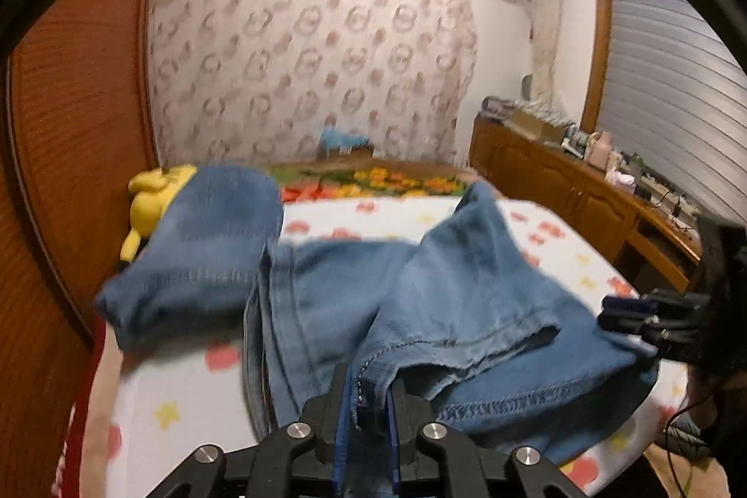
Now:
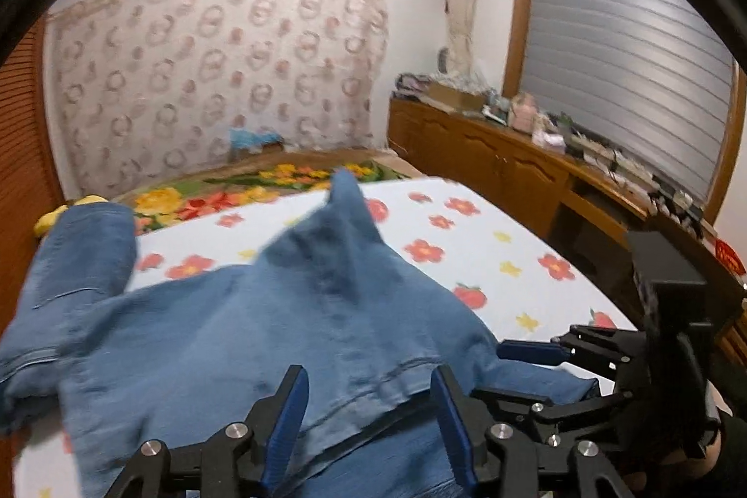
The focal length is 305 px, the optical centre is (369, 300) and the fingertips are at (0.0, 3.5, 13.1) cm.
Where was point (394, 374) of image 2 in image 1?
[529, 314]
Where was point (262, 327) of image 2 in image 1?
[436, 281]
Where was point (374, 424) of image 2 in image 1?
[518, 345]
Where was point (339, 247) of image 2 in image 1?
[485, 235]
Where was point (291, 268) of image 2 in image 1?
[449, 247]
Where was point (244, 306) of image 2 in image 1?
[421, 266]
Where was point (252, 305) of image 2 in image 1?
[427, 266]
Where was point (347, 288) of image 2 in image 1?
[492, 262]
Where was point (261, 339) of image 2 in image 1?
[437, 288]
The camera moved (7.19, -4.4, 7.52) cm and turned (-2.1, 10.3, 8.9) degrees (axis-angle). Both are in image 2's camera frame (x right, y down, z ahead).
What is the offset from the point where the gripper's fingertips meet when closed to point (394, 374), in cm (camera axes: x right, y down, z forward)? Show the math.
In image 1: (529, 314)
Lens distortion: significant, but it mostly cancels in the depth
Without the rotation = (529, 314) rotated by (2.1, -10.3, -8.9) degrees = (464, 283)
Disparity in y = 283 - 374 = -91 px
Pixels from centre = 283 - 300 = -17 px
Depth = (focal length * move down - pixels from centre * move ahead) / disparity = (305 * (-4.4) - (-17) * 7.52) / (-91) = (-1342 - (-127.84)) / (-91) = -1214.16 / (-91) = 13.3 cm
Right of the camera = (x - centre x) * depth / focal length = (394 - 369) * 13.3 / 305 = 1.1 cm
Down from the camera = (y - centre y) * depth / focal length = (374 - 300) * 13.3 / 305 = 3.2 cm
Offset = (right, down, depth) - fingertips = (1.1, 3.2, 13.3) - (0.0, 3.5, 13.1) = (1.1, -0.3, 0.2) cm
Between the fingers? yes
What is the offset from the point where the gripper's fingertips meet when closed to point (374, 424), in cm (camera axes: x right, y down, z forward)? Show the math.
In image 1: (518, 345)
Lens distortion: significant, but it mostly cancels in the depth
Without the rotation = (518, 345) rotated by (2.1, -10.3, -8.9) degrees = (459, 313)
Disparity in y = 313 - 424 = -111 px
Pixels from centre = 313 - 300 = 13 px
Depth = (focal length * move down - pixels from centre * move ahead) / disparity = (305 * (-4.4) - 13 * 7.52) / (-111) = (-1342 - 97.76) / (-111) = -1439.76 / (-111) = 13.0 cm
Right of the camera ≈ 0.2 cm
Down from the camera ≈ 5.6 cm
Offset = (right, down, depth) - fingertips = (0.2, 5.6, 13.0) - (0.0, 3.5, 13.1) = (0.2, 2.1, -0.1) cm
Between the fingers? no
